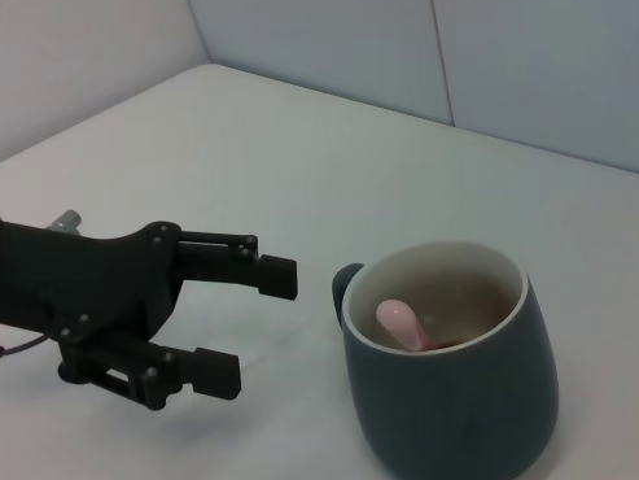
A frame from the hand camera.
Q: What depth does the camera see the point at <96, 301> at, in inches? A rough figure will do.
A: 13 inches
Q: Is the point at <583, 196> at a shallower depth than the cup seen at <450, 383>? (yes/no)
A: no
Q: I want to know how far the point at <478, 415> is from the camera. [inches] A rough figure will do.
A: 12 inches
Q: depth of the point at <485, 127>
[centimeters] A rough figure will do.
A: 60 centimeters
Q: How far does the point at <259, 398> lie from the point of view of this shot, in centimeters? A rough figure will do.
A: 43 centimeters
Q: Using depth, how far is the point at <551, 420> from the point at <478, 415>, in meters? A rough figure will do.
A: 0.05 meters
